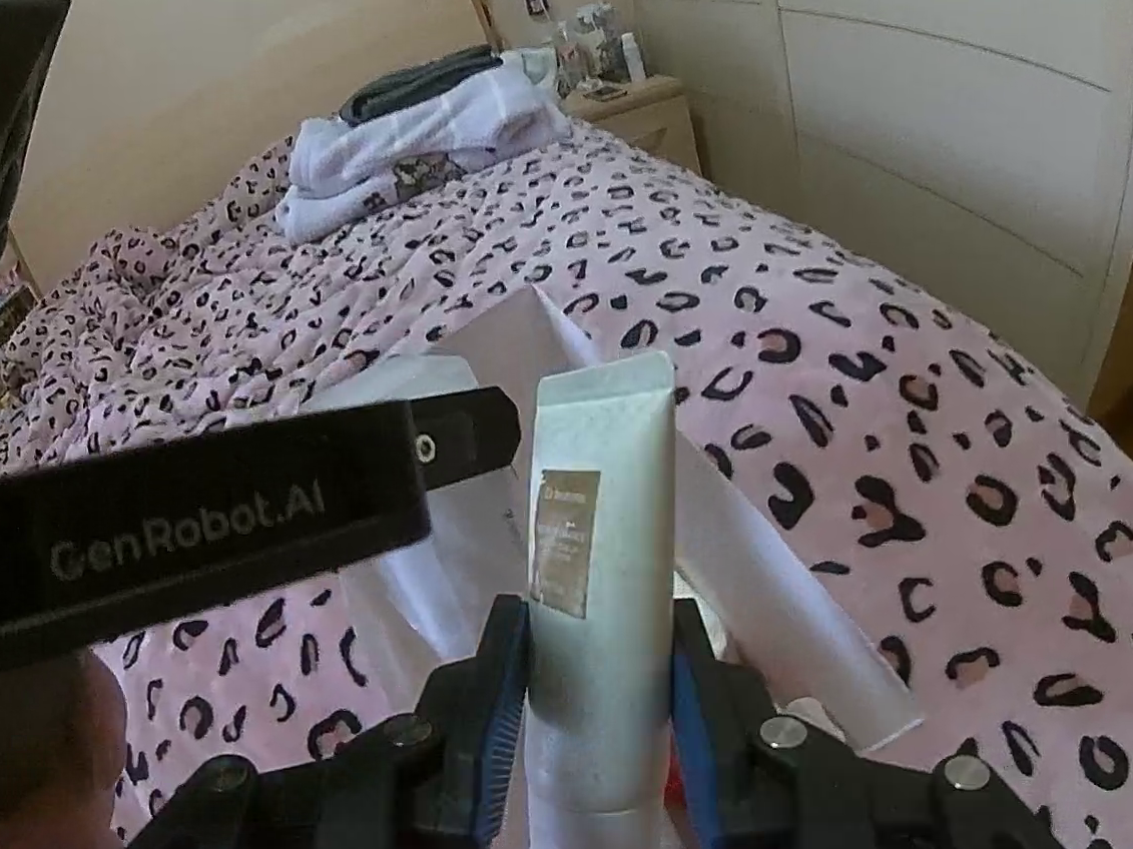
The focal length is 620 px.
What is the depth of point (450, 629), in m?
0.150
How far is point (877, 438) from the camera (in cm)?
36.0
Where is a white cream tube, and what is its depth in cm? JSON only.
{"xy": [598, 559], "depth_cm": 10.2}
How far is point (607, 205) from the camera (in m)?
0.695
